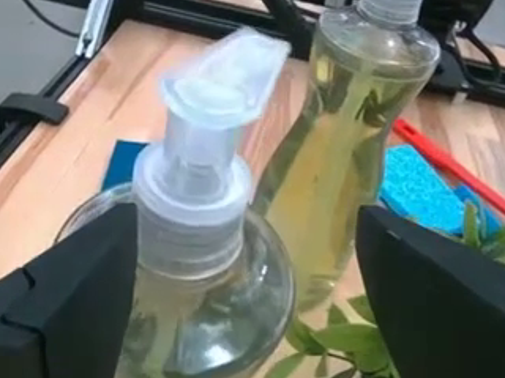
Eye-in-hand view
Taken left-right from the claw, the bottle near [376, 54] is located 7.3 centimeters right.
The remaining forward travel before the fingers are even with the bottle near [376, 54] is 14.7 centimeters.
